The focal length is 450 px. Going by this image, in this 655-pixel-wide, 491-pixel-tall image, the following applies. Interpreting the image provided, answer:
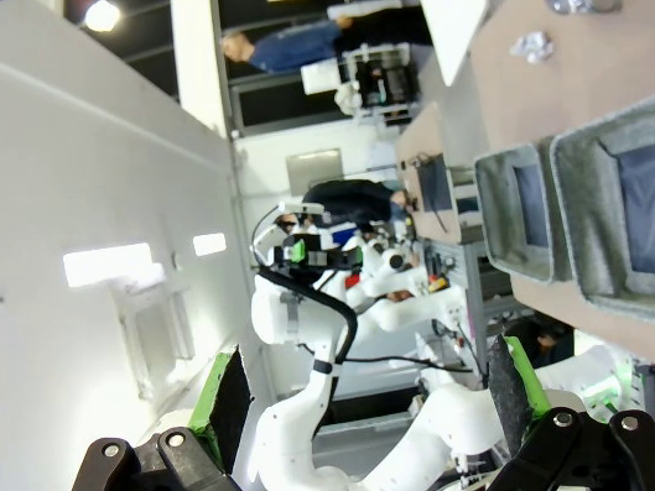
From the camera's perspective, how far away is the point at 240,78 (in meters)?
5.973

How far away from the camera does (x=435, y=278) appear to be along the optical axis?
7.255 ft

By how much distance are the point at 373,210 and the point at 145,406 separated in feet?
6.447

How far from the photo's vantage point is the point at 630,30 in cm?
40.3

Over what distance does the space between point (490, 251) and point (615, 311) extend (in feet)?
1.450

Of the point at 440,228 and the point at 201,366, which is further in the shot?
the point at 201,366

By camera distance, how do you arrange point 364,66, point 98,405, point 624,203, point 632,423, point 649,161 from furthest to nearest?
point 364,66 > point 98,405 > point 624,203 > point 649,161 > point 632,423

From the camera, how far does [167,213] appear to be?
11.981 feet

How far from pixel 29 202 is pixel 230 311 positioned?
127.84 inches

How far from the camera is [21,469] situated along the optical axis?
1.399 m

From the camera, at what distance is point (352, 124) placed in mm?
6094

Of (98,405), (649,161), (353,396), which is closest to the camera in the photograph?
(649,161)

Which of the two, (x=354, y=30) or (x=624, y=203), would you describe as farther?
(x=354, y=30)

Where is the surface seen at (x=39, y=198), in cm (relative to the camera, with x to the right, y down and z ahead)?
(-145.7, -22.9, 196.4)

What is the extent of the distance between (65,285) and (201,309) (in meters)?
1.977

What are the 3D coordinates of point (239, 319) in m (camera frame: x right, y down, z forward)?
(-1.029, 0.868, 5.208)

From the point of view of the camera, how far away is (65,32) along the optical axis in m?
2.225

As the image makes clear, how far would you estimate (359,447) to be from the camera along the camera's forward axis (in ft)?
16.279

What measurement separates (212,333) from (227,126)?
114.57 inches

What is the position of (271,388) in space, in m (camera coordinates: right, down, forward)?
(-0.764, 1.951, 5.953)

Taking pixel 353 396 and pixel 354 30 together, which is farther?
pixel 353 396

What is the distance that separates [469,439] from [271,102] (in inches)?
231.30

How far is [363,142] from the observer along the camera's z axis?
610.8cm
